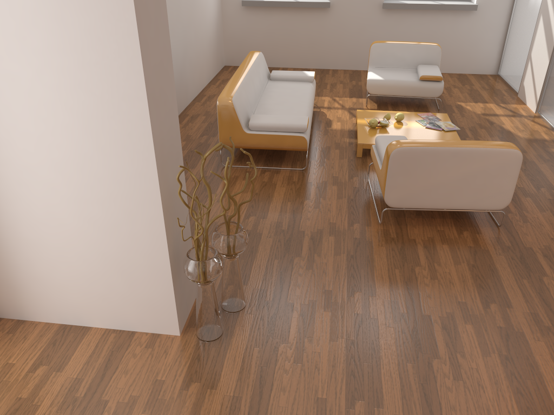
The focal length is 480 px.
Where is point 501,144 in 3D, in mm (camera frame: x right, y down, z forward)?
(1541, -432, 3289)

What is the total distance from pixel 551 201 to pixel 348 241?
6.04 feet

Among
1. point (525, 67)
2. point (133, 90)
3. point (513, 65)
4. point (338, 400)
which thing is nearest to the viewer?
point (133, 90)

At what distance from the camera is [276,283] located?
9.95 feet

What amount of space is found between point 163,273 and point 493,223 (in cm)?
255

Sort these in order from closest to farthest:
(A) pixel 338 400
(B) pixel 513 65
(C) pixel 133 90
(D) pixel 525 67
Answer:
(C) pixel 133 90 < (A) pixel 338 400 < (D) pixel 525 67 < (B) pixel 513 65

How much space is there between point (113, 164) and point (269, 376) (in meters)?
1.28

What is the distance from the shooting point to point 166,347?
8.43ft

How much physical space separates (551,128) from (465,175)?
109 inches

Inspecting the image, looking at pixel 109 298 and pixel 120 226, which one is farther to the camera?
pixel 109 298

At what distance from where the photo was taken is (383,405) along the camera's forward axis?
2256 mm

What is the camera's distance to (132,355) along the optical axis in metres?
2.52

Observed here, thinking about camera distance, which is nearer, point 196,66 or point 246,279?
point 246,279

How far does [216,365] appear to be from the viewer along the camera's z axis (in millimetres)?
2465

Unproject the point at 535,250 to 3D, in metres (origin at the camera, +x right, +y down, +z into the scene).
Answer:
(1.81, 0.30, 3.35)

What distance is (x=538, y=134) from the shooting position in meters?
5.24

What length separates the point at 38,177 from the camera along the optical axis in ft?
7.35

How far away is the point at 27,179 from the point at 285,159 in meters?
2.74

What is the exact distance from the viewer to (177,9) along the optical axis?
18.0 ft

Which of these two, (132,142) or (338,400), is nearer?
(132,142)

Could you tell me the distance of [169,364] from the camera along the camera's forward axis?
247 centimetres

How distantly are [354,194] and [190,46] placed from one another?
10.7ft

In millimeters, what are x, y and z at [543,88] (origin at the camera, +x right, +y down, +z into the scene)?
(3142, -1400, 5657)
